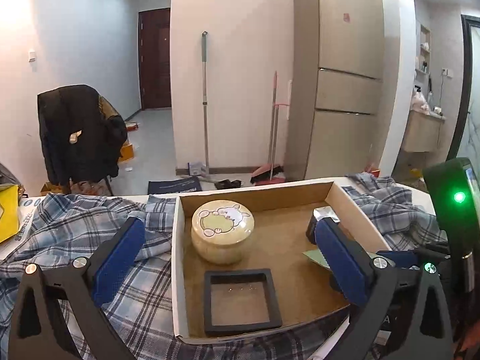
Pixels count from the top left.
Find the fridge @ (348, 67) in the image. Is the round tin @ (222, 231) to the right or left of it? left
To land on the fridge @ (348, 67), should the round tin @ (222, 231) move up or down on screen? up
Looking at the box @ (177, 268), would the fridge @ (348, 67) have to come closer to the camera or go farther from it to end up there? closer
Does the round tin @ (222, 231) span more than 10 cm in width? no
